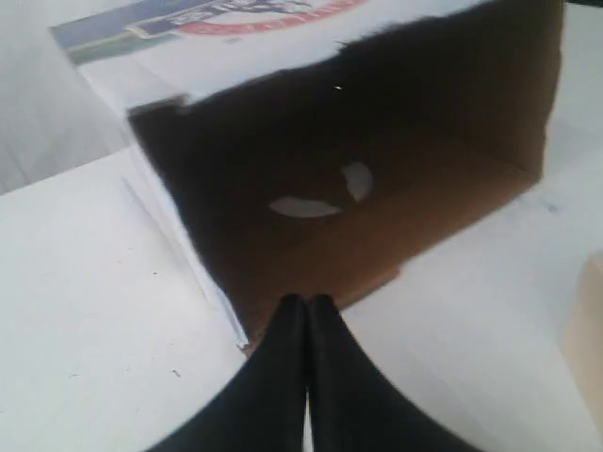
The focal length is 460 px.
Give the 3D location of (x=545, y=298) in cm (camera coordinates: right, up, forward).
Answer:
(12.3, -4.7, 23.5)

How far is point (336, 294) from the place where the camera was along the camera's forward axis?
0.814ft

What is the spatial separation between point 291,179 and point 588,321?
0.700 feet

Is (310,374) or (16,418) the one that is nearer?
(310,374)

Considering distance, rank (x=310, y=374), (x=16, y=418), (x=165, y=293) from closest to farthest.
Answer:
(x=310, y=374)
(x=16, y=418)
(x=165, y=293)

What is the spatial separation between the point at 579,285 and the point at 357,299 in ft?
0.342

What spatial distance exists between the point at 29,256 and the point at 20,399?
134 mm

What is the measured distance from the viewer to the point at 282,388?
0.247 ft

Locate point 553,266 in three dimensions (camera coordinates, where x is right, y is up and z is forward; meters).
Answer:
(0.136, -0.033, 0.251)

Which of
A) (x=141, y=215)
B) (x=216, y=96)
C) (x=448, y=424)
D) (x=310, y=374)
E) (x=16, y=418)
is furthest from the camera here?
(x=141, y=215)

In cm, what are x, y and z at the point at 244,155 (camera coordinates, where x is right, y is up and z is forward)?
(-4.6, 4.1, 38.5)

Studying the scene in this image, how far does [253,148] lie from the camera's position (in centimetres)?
39.3

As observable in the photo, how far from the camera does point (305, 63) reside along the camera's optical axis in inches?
6.82

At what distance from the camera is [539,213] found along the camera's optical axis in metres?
0.287

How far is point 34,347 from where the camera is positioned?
0.262 m

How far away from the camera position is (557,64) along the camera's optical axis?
0.254m

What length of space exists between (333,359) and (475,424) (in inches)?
5.41

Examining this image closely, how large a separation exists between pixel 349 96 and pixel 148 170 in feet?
0.992

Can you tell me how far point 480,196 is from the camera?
11.70 inches

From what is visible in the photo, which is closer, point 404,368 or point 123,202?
point 404,368

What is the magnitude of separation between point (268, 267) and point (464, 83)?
0.182m

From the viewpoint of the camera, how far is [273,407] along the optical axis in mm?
70

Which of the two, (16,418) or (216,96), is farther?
(16,418)
